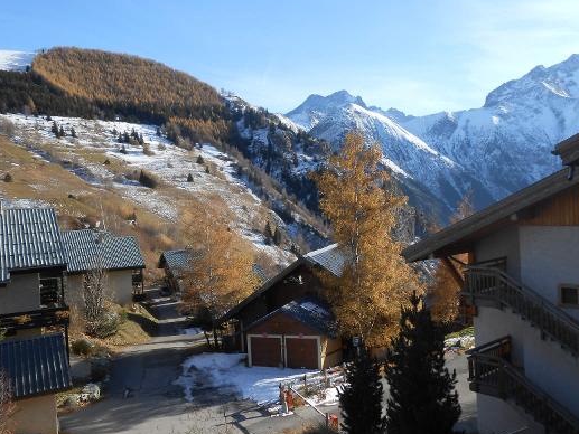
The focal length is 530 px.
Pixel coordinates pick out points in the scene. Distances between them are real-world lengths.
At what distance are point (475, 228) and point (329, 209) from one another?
11.5 meters

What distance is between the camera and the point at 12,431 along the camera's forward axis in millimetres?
19900

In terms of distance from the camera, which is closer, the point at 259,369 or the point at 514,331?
the point at 514,331

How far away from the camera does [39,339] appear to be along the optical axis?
2163cm

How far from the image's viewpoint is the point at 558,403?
12.6 meters

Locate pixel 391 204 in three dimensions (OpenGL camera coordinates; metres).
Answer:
(4.83, 0.61, -25.11)

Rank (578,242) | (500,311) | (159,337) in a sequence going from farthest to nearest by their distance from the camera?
(159,337) > (500,311) > (578,242)

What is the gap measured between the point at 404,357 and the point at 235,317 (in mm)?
24149

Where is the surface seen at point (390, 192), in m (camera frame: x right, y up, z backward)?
(4.97, 1.19, -26.11)

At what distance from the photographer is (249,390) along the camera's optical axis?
85.1 feet

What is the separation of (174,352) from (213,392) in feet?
30.7

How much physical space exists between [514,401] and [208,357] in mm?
22212

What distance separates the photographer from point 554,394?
13.3m

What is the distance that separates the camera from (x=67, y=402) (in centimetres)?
2530

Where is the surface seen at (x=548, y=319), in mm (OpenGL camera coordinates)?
(6219, -2463, -12716)

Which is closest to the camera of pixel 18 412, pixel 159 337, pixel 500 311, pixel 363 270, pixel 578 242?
pixel 578 242

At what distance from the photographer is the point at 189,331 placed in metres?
43.5

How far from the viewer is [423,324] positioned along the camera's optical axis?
11.4 meters

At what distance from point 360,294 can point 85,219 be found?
51.7 m

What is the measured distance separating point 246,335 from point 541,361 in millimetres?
19053

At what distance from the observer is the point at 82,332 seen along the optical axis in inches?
1426

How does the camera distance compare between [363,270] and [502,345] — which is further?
[363,270]

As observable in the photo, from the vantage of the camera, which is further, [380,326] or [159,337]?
[159,337]
